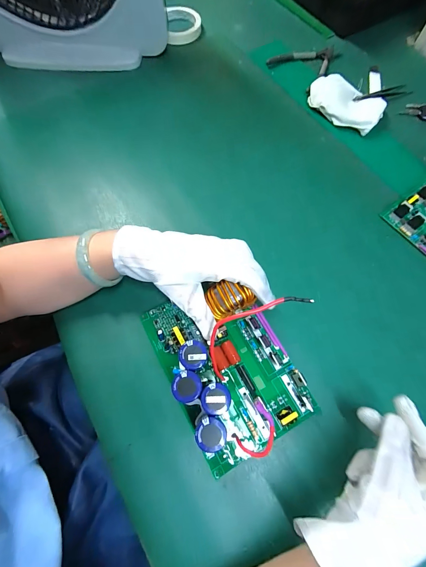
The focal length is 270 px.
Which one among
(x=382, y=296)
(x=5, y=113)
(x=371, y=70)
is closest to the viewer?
(x=382, y=296)

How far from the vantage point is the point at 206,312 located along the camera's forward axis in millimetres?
302

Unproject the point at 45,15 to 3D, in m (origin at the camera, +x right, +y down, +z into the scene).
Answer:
(-0.295, -0.475, 0.482)

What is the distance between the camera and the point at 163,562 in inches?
10.36

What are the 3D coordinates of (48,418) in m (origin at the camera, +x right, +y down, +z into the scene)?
(-0.215, 0.177, 0.356)

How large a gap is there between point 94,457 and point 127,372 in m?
0.11

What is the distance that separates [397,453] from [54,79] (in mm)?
743

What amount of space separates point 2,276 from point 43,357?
224 mm

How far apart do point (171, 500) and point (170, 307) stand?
0.670 ft

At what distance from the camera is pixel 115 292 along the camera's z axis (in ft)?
1.17

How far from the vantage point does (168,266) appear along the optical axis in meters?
0.29

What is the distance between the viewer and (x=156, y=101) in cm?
51.8

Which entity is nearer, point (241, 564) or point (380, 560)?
point (380, 560)

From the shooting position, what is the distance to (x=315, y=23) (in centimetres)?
56.1

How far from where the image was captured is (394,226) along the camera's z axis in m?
0.40

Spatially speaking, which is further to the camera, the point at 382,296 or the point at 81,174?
the point at 81,174

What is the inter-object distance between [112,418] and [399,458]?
0.936ft

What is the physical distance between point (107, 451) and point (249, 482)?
158mm

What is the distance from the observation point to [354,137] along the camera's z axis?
0.46 meters

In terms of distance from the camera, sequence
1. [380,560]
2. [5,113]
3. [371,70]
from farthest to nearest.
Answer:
[371,70]
[5,113]
[380,560]

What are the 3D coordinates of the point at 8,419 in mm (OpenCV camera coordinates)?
(-218, 145, 290)

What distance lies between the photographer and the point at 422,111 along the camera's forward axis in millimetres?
482

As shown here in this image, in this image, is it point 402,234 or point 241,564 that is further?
point 402,234
